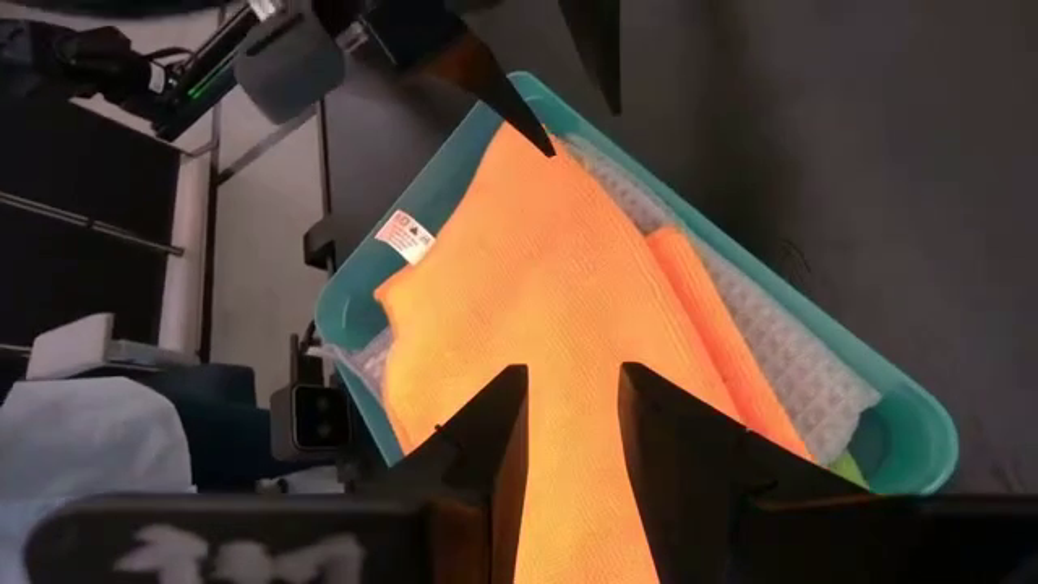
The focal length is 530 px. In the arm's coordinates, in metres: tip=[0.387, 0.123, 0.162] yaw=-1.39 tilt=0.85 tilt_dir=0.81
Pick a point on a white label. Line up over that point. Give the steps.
White label: pixel (407, 237)
Where the gripper would land: (740, 421)
Offset right in the picture ≈ -0.146 m
Offset up in the picture ≈ 0.098 m
Picture right, in the arm's axes = (cos(yaw), sin(yaw)) = (cos(-1.39), sin(-1.39)) = (0.180, -0.984)
Picture up, in the arm's axes = (-sin(yaw), cos(yaw)) = (0.984, 0.180)
Move = offset right × picture right + offset up × picture up = -0.146 × (0.180, -0.984) + 0.098 × (0.984, 0.180) = (0.070, 0.161) m
Goal = tip + move = (0.387, 0.123) + (0.070, 0.161) = (0.457, 0.284) m
Distance to move = √(0.070² + 0.161²) = 0.176 m
Already lined up (within 0.02 m)? 0.176 ≥ 0.02, so no
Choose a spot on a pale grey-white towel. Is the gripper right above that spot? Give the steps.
Pale grey-white towel: pixel (763, 331)
Where the gripper would land: (740, 421)
Offset right in the picture ≈ 0.021 m
Offset up in the picture ≈ 0.031 m
Picture right, in the arm's axes = (cos(yaw), sin(yaw)) = (cos(-1.39), sin(-1.39)) = (0.180, -0.984)
Picture up, in the arm's axes = (-sin(yaw), cos(yaw)) = (0.984, 0.180)
Move = offset right × picture right + offset up × picture up = 0.021 × (0.180, -0.984) + 0.031 × (0.984, 0.180) = (0.034, -0.015) m
Goal = tip + move = (0.387, 0.123) + (0.034, -0.015) = (0.421, 0.108) m
Distance to move = √(0.034² + (-0.015)²) = 0.037 m
Lined up (within 0.02 m)? 0.037 ≥ 0.02, so no
